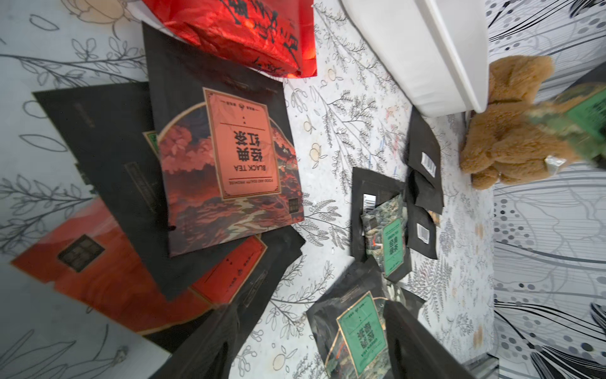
Input: Tell me if the spot at pixel (481,72) is nearer to the camera than 100 millimeters. Return a boolean.
Output: False
Input: Let me know whether the spot at pixel (231,283) is farther from the camera than 50 millimeters. Return a boolean.
Output: True
Input: What's the depth of the spot at pixel (145,126) in this frame?
Output: Approx. 89 millimeters.
Input: Looking at this photo, would you say the spot at pixel (176,158) is nearer to the camera than the spot at pixel (359,69)? Return a boolean.
Output: True
Input: the depth at the spot at pixel (416,72)?
Output: Approx. 229 millimeters.
Input: So how far away from us is the spot at pixel (307,340) in this picture?
Output: Approx. 154 millimeters.
Input: Determine the distance from the spot at pixel (307,340) to the spot at pixel (416,72).
Output: Approx. 261 millimeters.
